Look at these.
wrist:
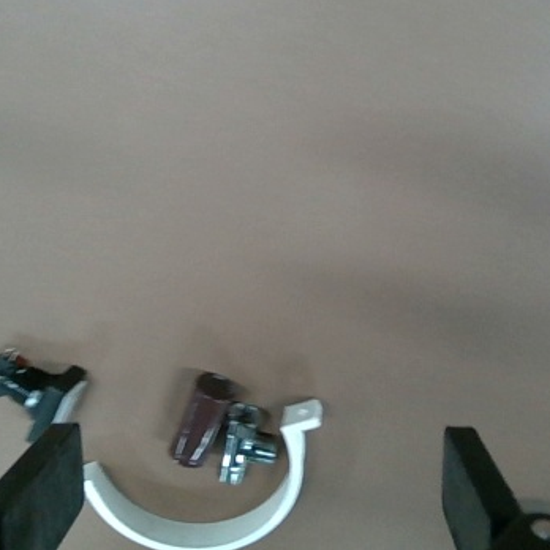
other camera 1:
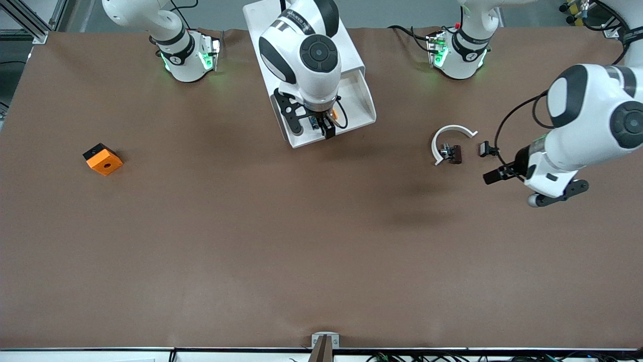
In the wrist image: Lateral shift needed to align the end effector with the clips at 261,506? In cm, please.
2.0 centimetres to the left.

